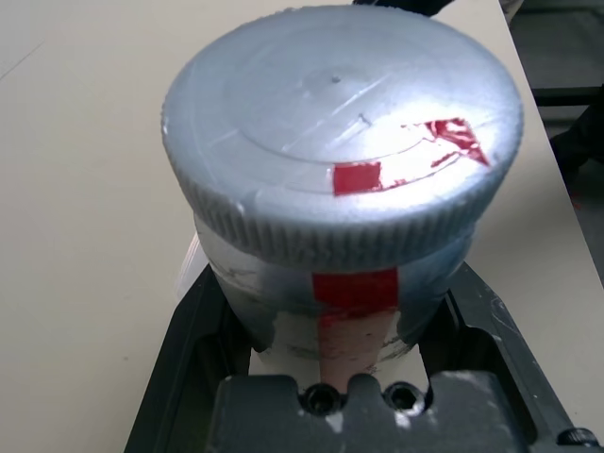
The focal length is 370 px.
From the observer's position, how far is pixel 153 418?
6.6 cm

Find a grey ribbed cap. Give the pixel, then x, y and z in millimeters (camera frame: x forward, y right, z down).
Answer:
(340, 123), at (57, 6, -16)

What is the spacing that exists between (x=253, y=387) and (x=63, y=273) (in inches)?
10.25

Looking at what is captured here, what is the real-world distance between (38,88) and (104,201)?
222 millimetres

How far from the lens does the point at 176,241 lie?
282 millimetres

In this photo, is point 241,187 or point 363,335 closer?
point 241,187

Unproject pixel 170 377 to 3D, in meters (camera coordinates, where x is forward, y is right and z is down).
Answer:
(0.072, -0.026, 0.029)

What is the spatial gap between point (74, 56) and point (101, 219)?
300 mm

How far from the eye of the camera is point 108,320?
244mm

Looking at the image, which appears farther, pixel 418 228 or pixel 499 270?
pixel 499 270

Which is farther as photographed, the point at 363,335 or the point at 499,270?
the point at 499,270

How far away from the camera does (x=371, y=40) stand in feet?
0.224

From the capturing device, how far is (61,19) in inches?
20.97

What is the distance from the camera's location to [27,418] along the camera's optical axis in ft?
0.685

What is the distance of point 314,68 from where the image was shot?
6.4 centimetres

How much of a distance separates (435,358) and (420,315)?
0.85 inches

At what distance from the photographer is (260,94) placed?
61mm

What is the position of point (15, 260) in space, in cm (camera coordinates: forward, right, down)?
(27.3, -21.3, 2.4)
